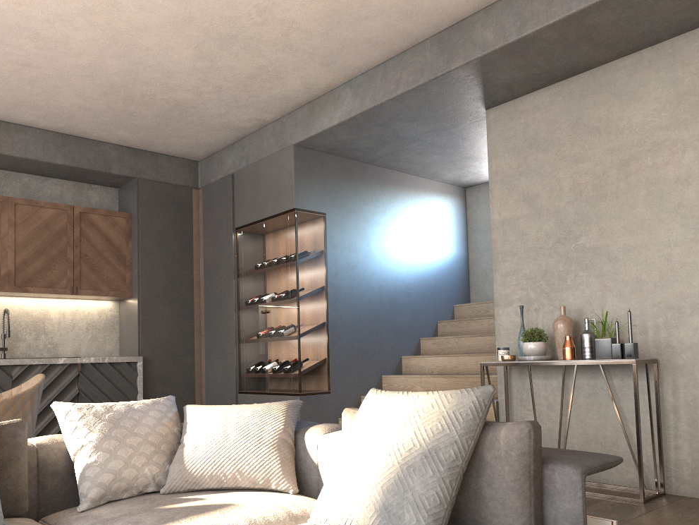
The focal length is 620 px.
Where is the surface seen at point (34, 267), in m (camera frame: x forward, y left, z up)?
(5.75, 2.90, -0.05)

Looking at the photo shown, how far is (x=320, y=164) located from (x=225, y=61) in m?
1.36

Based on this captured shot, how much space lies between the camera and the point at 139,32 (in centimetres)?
427

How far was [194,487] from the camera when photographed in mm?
2273

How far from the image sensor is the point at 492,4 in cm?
405

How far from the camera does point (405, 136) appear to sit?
5.46 meters

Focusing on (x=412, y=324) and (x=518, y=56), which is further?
(x=412, y=324)

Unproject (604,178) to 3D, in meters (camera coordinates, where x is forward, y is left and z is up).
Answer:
(4.15, -1.67, 0.55)

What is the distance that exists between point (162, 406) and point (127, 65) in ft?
10.0

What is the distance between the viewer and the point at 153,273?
20.8ft

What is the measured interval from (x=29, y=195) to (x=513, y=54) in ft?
15.4

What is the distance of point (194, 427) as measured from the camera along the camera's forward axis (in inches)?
96.7

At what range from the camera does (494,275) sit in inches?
186

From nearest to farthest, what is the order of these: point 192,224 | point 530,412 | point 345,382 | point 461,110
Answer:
1. point 530,412
2. point 461,110
3. point 345,382
4. point 192,224

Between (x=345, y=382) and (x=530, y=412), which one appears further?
(x=345, y=382)

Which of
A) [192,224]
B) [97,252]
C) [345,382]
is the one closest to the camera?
[345,382]

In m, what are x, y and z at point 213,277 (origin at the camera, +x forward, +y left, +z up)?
(6.45, 1.40, -0.16)

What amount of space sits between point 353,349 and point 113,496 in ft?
11.9

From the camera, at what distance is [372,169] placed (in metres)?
6.19

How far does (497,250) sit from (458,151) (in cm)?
148

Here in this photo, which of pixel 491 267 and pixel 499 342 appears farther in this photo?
pixel 491 267

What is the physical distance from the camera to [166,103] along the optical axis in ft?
17.7

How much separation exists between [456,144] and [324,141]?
3.89ft
